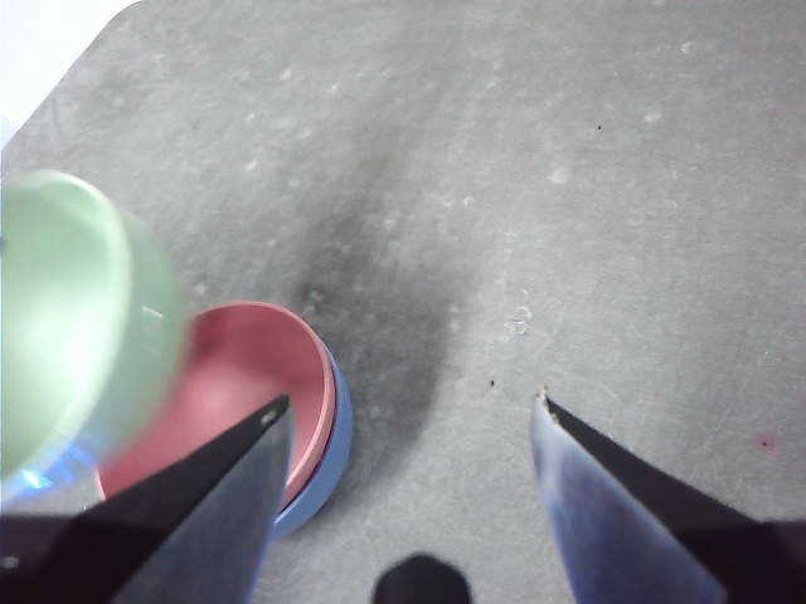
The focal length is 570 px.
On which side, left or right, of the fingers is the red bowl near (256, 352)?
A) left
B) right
A) left
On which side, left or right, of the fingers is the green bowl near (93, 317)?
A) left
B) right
A) left
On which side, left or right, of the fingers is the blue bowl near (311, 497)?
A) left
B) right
A) left
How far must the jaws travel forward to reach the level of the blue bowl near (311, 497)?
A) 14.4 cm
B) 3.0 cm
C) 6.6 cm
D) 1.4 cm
A) 14.4 cm
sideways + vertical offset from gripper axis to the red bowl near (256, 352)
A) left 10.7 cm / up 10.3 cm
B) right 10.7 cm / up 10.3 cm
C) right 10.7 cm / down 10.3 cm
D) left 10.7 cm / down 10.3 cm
D) left 10.7 cm / down 10.3 cm
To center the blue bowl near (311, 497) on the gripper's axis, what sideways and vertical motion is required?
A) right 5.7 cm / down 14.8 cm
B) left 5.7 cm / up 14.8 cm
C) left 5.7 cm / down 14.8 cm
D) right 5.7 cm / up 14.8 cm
C) left 5.7 cm / down 14.8 cm
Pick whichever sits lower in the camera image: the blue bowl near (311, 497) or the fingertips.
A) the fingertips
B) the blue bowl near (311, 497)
B) the blue bowl near (311, 497)
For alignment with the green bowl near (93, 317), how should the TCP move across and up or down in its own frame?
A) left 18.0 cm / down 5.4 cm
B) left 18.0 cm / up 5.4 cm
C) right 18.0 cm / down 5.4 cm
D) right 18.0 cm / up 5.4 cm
A) left 18.0 cm / down 5.4 cm
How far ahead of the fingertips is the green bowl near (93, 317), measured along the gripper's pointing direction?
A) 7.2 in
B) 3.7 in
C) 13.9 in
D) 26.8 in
A) 7.2 in
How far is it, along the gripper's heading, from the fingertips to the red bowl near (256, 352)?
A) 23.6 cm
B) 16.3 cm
A) 23.6 cm
